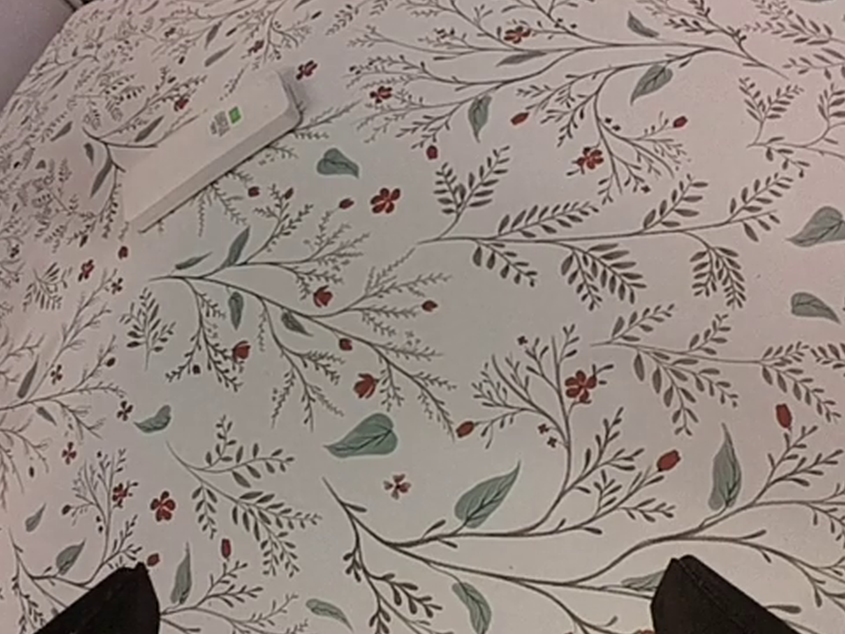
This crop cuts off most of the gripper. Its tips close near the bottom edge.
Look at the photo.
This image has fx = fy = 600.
Compute the x-y correction (tool frame, no approach) needed to point the gripper at the white remote control.
Answer: Move 4.7 inches left and 0.9 inches up.
